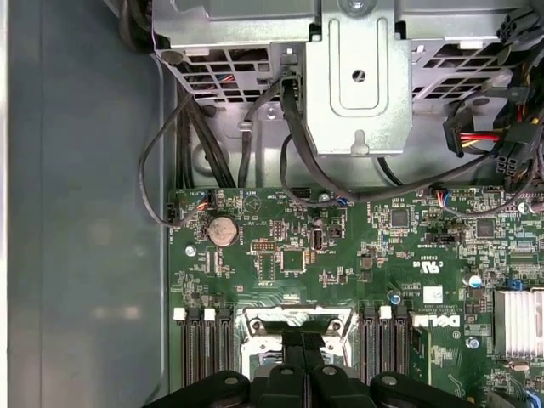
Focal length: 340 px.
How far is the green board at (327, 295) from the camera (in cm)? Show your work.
Physical size ≈ 22.5 cm
Edges: (169, 294), (492, 297)
Apparent size = √((492 − 169)² + (297 − 294)²) = 323 px
Depth = focal length × physical size / apparent size = 340 × 22.5 / 323 = 23.7 cm
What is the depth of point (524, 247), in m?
0.227
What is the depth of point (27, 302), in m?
0.114
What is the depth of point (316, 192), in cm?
23.5
